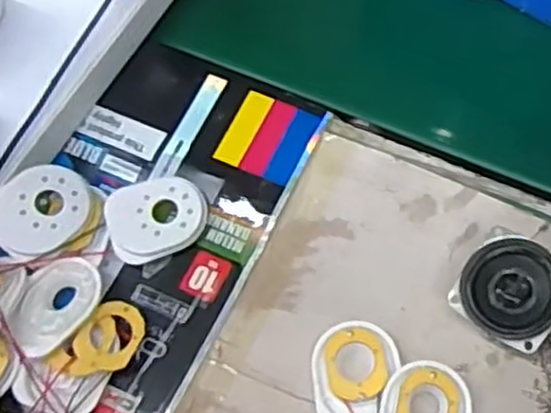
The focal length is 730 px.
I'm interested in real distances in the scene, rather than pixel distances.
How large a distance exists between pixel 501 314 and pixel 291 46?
310 mm

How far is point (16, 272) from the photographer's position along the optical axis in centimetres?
44.0

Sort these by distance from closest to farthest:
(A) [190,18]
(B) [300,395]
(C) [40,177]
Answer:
(B) [300,395] < (C) [40,177] < (A) [190,18]

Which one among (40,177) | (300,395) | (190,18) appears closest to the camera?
(300,395)

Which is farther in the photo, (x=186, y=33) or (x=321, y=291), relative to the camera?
(x=186, y=33)

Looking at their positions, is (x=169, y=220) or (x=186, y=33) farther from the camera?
(x=186, y=33)

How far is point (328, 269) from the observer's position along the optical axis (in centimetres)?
42.7

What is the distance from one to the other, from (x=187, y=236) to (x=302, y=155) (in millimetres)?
85

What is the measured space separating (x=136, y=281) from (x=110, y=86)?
13.4cm

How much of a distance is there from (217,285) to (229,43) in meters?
0.219

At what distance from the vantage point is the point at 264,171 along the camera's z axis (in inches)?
17.81

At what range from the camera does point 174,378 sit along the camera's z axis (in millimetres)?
416

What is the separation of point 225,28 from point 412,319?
278mm

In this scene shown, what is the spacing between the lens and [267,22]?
579 millimetres

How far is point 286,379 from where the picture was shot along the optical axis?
16.04 inches

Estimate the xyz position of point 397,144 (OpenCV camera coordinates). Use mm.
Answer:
(78, -40, 457)

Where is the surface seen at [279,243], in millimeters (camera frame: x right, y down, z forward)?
(3, 22, 437)

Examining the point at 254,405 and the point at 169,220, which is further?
the point at 169,220

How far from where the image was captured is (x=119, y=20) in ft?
1.598

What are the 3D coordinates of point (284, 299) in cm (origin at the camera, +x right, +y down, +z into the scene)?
(0.6, 5.4, 42.6)

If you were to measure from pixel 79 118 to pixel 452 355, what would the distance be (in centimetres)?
27.5

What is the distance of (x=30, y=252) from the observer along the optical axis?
17.47 inches

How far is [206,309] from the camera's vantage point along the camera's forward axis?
430 millimetres
